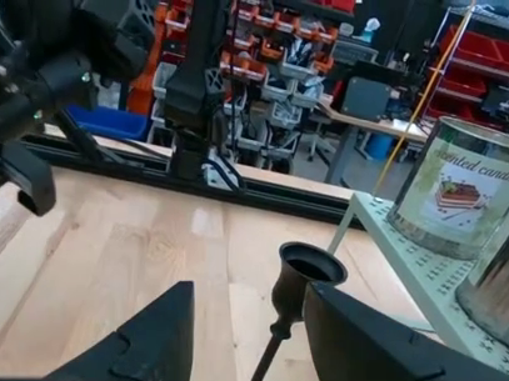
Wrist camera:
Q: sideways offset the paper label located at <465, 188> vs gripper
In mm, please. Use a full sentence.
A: Taken left-right from the claw, the paper label located at <465, 188> is located 168 millimeters right.
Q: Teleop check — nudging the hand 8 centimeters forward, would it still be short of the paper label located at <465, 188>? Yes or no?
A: Yes
